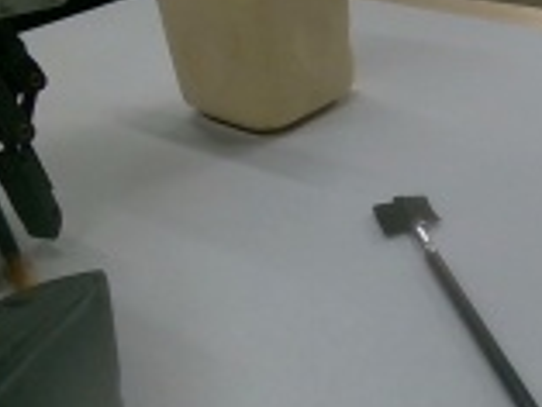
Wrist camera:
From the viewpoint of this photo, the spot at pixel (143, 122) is 46.4 centimetres away.
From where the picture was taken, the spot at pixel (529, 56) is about 46.2 centimetres away.
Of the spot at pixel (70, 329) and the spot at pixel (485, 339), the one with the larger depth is the spot at pixel (485, 339).
